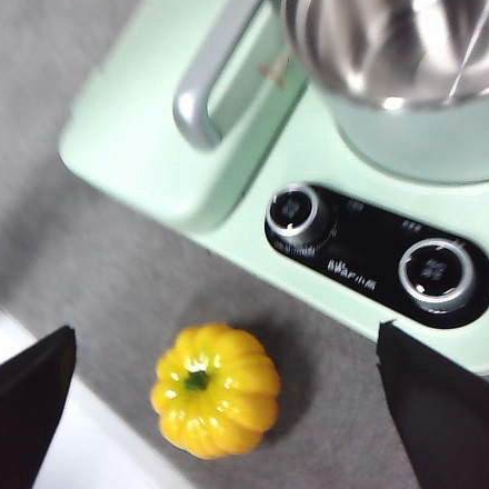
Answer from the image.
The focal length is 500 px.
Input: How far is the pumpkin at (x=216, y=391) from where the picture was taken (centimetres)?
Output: It's 30.1 cm away.
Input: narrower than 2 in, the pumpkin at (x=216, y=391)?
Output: nope
